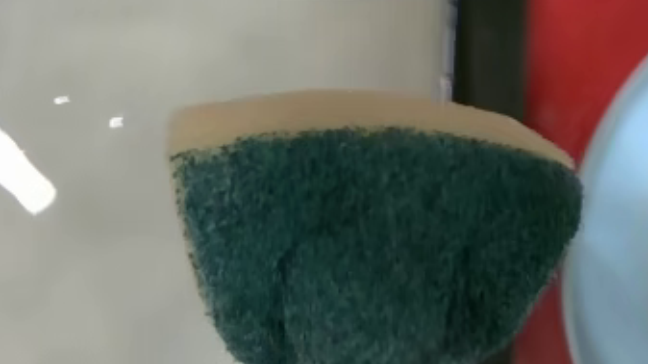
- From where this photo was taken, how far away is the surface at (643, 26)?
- That's 20.5 cm.
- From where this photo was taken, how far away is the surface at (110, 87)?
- That's 18.7 cm.
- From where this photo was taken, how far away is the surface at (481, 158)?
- That's 8.6 cm.
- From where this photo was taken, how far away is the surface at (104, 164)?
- That's 18.8 cm.
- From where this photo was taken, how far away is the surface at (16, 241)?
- That's 18.6 cm.
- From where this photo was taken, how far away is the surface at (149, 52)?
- That's 18.8 cm.
